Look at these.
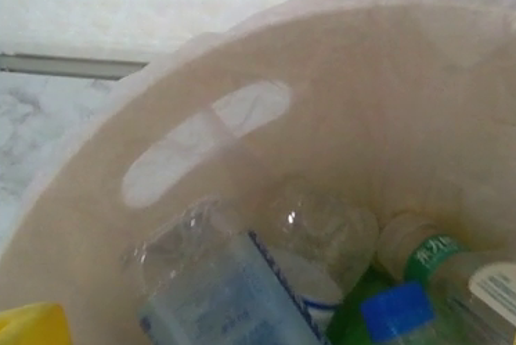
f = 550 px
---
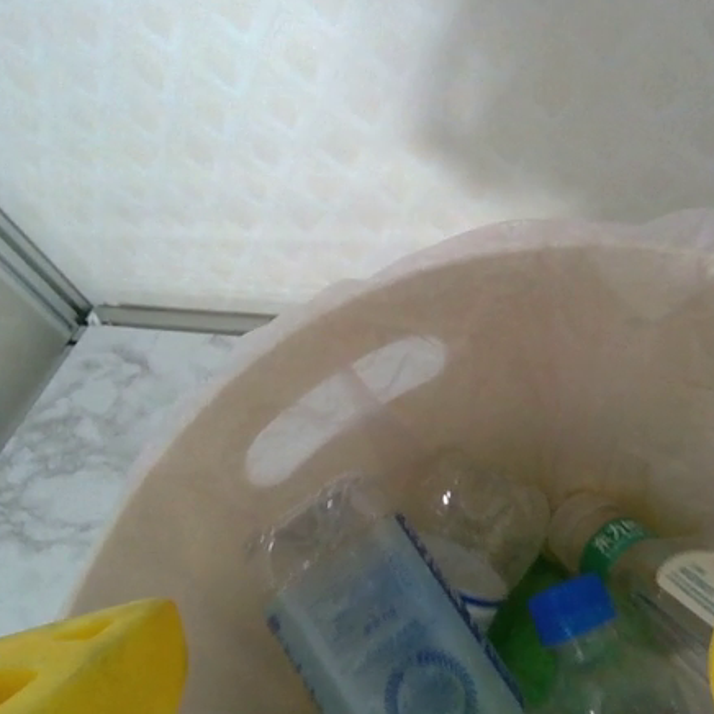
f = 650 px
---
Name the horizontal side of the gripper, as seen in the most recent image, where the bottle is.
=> right
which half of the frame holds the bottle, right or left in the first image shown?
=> right
